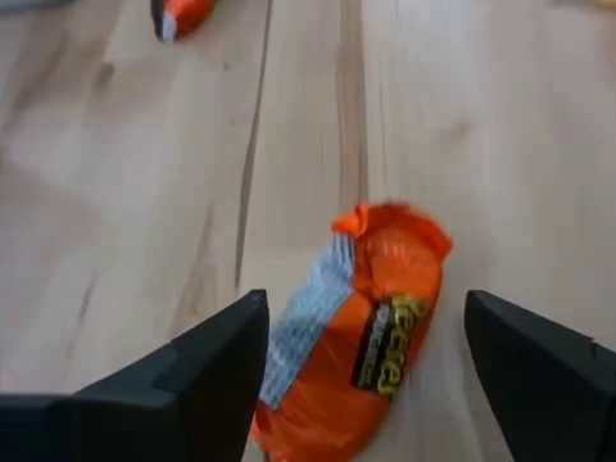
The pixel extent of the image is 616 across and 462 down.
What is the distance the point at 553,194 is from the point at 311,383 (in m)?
0.094

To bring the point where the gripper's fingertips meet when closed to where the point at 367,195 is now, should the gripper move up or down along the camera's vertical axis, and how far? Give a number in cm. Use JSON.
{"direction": "up", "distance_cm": 3.2}

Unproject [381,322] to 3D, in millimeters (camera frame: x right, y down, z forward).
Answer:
(19, 23, 105)

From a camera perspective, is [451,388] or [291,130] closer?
[451,388]

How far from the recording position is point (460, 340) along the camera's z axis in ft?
0.369

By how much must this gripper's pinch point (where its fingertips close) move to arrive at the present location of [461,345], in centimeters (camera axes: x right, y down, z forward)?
(2.6, 1.1, 0.3)

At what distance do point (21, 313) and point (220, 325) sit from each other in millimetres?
107

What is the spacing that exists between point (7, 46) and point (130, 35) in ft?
0.257

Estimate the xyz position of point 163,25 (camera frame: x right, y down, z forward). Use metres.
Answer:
(-0.069, -0.099, 0.203)

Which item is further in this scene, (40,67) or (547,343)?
(40,67)

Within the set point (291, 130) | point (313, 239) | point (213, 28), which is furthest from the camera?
point (213, 28)

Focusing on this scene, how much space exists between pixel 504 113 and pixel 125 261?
145 millimetres

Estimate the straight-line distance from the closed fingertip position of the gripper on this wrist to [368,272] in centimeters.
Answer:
1.0

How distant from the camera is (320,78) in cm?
17.3

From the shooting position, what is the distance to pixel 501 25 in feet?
0.542

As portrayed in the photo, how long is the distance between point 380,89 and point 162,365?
0.438 ft

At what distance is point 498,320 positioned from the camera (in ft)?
0.282

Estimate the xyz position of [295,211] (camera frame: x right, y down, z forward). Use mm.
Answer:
(-4, -7, 145)

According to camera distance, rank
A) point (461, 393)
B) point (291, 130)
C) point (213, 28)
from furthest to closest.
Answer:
point (213, 28) → point (291, 130) → point (461, 393)

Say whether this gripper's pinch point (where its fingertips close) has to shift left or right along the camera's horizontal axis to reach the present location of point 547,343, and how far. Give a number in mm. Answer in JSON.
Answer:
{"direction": "right", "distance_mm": 27}

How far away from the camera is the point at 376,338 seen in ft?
0.342

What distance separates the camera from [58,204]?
0.172 m

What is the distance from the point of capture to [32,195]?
0.583ft

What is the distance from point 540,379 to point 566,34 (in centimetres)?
14.5

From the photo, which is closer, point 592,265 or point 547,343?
point 547,343

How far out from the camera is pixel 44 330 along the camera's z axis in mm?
145

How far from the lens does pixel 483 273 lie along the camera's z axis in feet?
0.392
